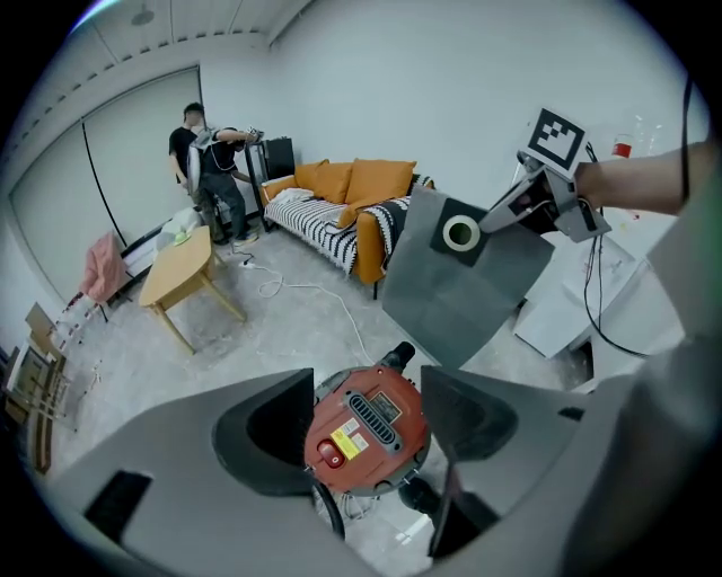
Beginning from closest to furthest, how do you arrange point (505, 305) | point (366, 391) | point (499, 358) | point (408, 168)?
point (505, 305), point (366, 391), point (499, 358), point (408, 168)

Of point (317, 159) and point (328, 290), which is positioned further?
point (317, 159)

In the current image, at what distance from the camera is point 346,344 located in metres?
0.861

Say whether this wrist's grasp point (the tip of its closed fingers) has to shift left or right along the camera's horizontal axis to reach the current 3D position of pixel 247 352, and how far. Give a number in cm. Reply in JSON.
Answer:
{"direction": "left", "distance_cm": 65.8}

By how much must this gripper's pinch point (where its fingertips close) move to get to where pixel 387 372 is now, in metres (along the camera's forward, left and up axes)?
(0.232, -0.042, -0.132)

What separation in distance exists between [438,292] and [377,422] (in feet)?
0.870

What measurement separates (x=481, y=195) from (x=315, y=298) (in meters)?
1.248

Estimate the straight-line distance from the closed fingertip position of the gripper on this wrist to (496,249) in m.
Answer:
0.247

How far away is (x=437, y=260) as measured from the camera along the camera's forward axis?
298 millimetres

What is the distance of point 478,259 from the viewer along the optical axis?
0.244 meters

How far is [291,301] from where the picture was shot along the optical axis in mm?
1081

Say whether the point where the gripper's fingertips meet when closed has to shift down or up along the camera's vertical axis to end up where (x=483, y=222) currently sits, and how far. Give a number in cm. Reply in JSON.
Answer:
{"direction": "up", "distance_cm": 14.9}

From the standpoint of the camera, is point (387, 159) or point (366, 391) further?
point (387, 159)

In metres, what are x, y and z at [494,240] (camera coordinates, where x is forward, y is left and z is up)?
(0.215, -0.196, 0.070)

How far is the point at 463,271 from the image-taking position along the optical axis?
0.271 m

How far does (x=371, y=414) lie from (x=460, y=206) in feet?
1.252

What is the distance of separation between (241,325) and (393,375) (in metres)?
1.036

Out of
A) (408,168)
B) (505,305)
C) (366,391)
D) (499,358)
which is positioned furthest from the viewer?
(408,168)

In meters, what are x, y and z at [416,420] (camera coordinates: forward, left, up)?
(0.268, -0.101, -0.257)

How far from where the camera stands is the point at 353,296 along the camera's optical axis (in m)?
1.101

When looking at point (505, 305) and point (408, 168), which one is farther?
point (408, 168)

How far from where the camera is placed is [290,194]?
1453 mm

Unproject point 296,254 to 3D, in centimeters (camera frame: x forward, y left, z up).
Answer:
(149.8, 62.8, 30.3)

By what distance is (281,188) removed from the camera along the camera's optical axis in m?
1.551

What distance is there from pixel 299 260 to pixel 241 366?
3.089 feet

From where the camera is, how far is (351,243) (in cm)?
86.9

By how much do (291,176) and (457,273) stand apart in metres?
2.103
